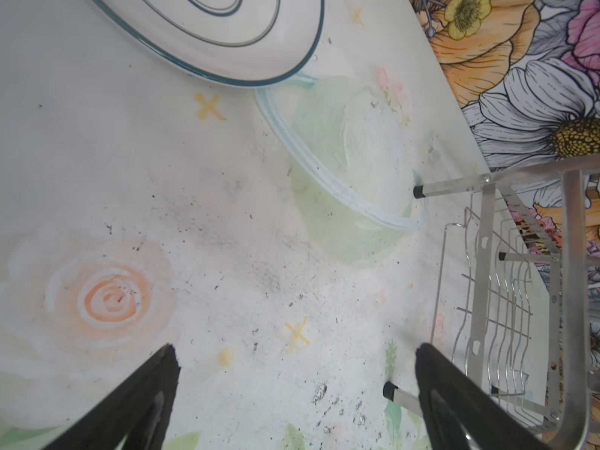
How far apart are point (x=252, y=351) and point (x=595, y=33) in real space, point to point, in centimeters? They're about 53.3 centimeters apart.
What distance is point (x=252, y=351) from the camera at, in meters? About 0.197 meters from the camera.
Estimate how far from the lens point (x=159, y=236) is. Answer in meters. About 0.161 meters from the camera.
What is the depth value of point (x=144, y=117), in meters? It's 0.158 meters away.
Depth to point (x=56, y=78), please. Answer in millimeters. Maybe 134 millimeters.
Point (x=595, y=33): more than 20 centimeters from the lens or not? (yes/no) Yes.
